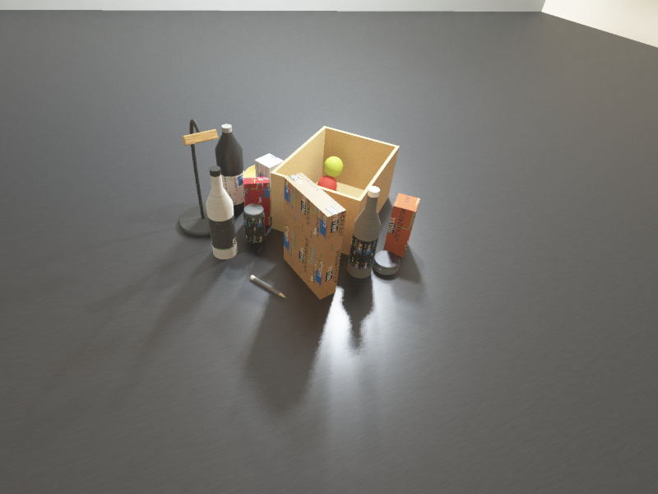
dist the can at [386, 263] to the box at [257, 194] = 0.5 meters
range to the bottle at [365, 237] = 1.1 meters
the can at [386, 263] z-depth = 1.2 meters
